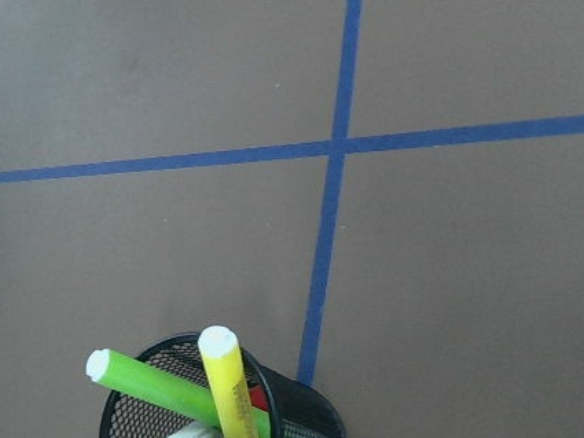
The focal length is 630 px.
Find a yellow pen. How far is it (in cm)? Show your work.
Position in the image: (220, 346)
Edges: (219, 417), (251, 408)
Apparent span = √((251 - 219)² + (417 - 408)²) = 33 px
Real span ≈ 1.3 cm
Distance = focal length · real span / apparent span = 630 · 1.3 / 33 = 24.8 cm
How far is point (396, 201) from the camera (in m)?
0.369
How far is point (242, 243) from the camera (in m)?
0.402
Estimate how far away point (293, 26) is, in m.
0.460
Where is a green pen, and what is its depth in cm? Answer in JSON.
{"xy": [113, 370], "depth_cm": 24.7}
